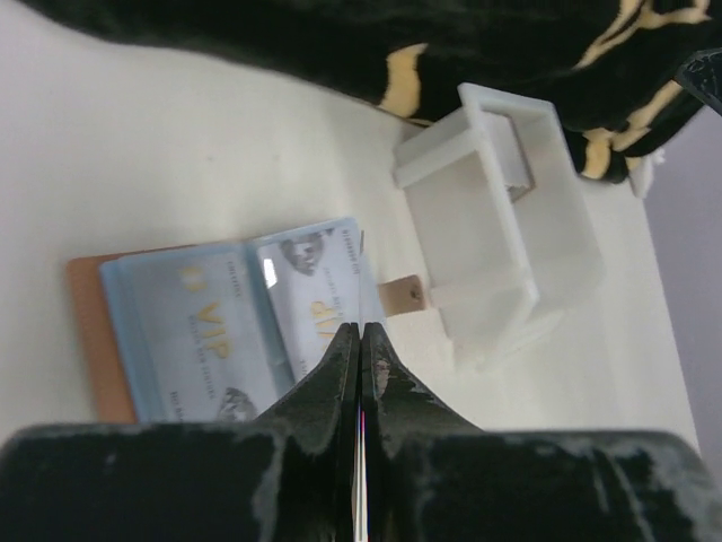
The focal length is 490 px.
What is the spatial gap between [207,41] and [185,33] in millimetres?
12

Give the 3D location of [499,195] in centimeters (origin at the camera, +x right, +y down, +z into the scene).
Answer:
(8.4, -4.6, 29.6)

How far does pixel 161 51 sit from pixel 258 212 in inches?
3.83

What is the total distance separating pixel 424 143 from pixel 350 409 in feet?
0.924

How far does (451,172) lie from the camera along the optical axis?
32.2 centimetres

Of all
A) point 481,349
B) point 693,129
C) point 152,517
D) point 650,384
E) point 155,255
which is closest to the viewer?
point 152,517

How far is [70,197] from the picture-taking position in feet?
0.693

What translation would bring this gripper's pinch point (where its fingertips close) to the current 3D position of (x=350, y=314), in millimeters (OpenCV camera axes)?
(-6, 4, 112)

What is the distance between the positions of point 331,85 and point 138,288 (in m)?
0.189

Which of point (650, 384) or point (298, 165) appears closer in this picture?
point (298, 165)

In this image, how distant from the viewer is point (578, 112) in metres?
0.455

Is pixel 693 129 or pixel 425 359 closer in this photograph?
pixel 425 359

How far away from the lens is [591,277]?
369 millimetres

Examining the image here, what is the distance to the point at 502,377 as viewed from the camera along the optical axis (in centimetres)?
38.2

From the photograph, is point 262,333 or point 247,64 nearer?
point 262,333

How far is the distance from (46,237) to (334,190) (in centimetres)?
16.3

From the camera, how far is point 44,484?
31 mm

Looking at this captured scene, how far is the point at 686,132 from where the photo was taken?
0.736 meters

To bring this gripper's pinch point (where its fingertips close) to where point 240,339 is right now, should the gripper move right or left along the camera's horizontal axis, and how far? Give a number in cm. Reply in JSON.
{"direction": "left", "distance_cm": 5.8}

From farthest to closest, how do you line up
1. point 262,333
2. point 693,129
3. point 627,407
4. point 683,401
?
1. point 693,129
2. point 683,401
3. point 627,407
4. point 262,333

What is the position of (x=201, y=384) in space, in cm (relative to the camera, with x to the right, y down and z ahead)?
(-7.1, 5.0, 21.6)

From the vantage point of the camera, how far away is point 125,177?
0.229m

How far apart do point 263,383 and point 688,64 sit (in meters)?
0.230

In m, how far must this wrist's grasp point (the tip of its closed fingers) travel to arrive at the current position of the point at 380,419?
0.072

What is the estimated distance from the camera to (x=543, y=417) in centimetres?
40.8

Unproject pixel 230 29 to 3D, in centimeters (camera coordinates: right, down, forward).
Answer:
(-7.1, -13.1, 26.6)

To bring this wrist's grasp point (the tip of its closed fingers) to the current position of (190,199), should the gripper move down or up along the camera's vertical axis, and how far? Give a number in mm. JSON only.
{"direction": "up", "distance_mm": 55}
